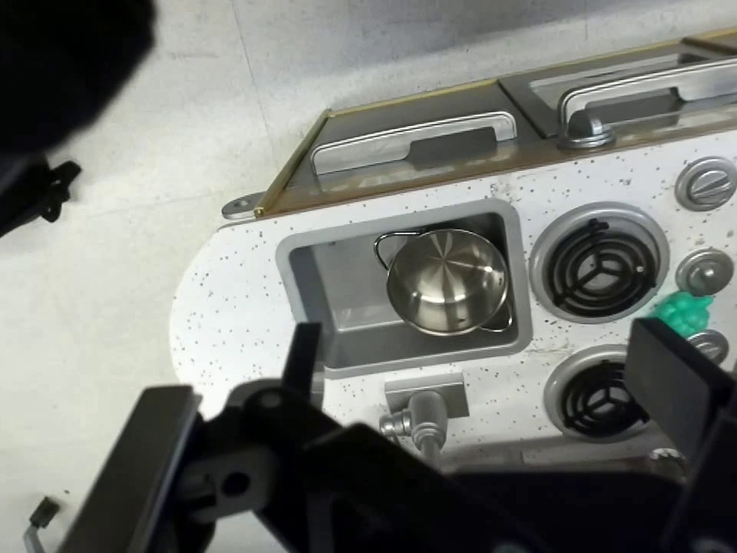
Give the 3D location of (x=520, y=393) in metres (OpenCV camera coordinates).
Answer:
(0.183, 0.141, 0.675)

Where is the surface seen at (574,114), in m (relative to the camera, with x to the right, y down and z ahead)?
(0.215, -0.169, 0.583)

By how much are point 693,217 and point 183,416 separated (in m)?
0.576

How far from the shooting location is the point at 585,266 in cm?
57.3

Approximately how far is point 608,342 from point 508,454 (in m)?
0.204

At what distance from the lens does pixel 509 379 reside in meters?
0.667

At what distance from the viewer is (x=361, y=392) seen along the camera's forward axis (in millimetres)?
702

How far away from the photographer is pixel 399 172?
2.118 feet

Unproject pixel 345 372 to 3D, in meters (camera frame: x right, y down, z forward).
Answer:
(-0.027, 0.118, 0.689)

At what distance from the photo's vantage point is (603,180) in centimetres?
54.2

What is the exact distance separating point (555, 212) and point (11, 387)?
1526mm

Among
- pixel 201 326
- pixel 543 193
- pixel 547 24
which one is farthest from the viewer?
pixel 547 24

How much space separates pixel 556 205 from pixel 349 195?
8.42 inches

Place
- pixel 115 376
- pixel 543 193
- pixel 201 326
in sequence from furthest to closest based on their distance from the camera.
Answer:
pixel 115 376 > pixel 201 326 > pixel 543 193

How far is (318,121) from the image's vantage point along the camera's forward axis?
1.067 m

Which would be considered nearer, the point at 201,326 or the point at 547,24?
the point at 201,326

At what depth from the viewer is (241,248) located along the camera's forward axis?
2.054ft

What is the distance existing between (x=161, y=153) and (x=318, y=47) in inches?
16.03

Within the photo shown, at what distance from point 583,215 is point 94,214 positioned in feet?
3.621

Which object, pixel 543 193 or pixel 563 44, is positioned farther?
pixel 563 44

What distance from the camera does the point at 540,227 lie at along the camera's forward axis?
56.8cm

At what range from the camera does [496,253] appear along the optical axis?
594 millimetres

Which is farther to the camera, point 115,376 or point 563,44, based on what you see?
point 115,376
